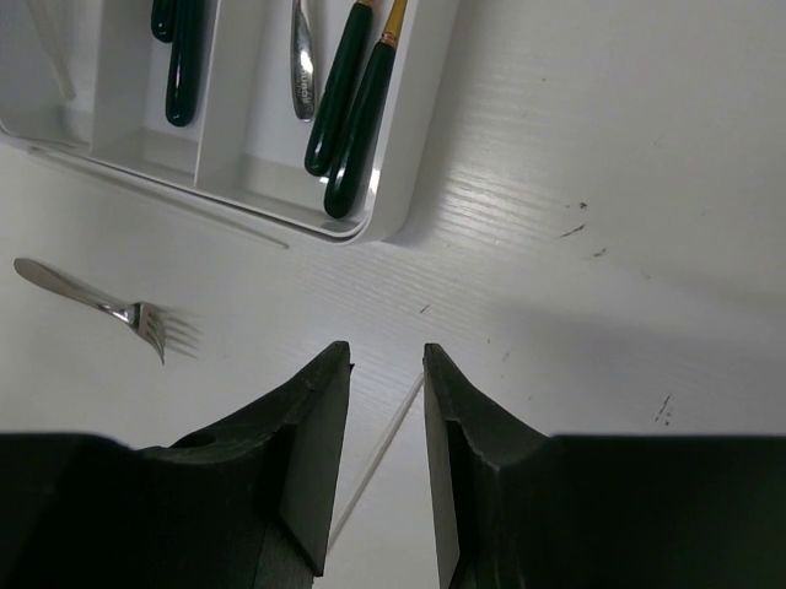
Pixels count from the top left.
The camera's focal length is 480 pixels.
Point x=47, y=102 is 1.6 cm above the tabletop.
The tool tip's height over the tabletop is 9.5 cm.
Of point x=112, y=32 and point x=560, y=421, point x=560, y=421 is lower.
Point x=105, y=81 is 3.2 cm above the tabletop.
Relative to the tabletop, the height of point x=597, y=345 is 0.0 cm.
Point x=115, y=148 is 2.4 cm above the tabletop.
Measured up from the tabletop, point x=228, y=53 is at 2.5 cm.
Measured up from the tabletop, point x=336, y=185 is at 1.7 cm.
